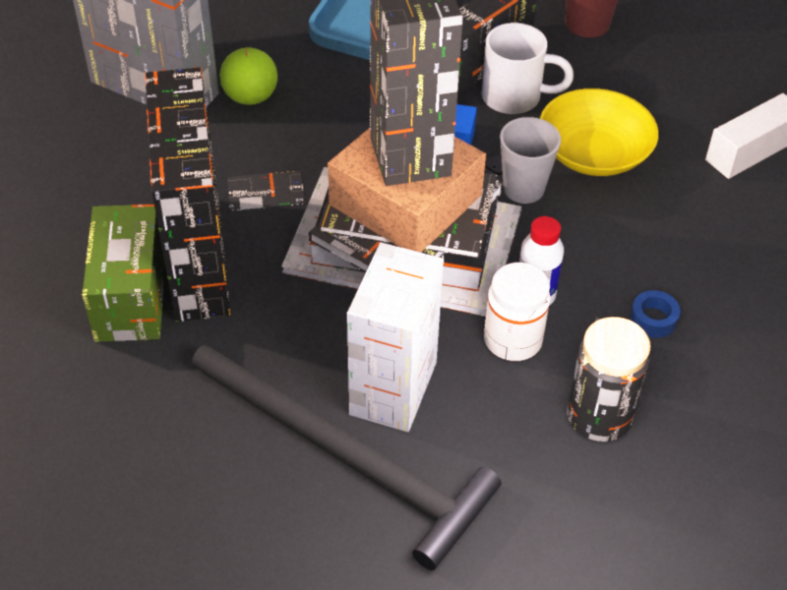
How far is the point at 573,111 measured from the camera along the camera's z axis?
1556 mm

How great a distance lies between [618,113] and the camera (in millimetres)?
1553

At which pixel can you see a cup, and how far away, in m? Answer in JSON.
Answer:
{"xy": [524, 170], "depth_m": 1.434}

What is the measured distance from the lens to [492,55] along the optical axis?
1530 millimetres

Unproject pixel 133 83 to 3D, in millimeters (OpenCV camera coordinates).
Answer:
(-316, -257, 1563)

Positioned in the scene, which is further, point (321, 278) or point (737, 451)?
point (321, 278)

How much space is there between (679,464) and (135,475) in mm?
530

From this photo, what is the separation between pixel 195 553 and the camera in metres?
1.192

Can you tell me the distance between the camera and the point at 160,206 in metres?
1.229

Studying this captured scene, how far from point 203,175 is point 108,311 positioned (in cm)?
18.8

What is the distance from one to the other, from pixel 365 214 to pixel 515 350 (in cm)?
21.2

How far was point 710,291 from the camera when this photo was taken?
4.603 ft

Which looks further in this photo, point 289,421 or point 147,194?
point 147,194

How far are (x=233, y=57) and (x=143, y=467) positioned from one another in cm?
54.4

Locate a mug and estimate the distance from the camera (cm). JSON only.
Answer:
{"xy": [518, 78], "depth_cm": 153.7}

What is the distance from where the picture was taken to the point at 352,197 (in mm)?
1347

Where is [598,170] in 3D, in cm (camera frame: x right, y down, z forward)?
(23.4, -14.2, 146.6)

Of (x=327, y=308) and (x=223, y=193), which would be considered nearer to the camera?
(x=327, y=308)

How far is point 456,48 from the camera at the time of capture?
3.923 ft
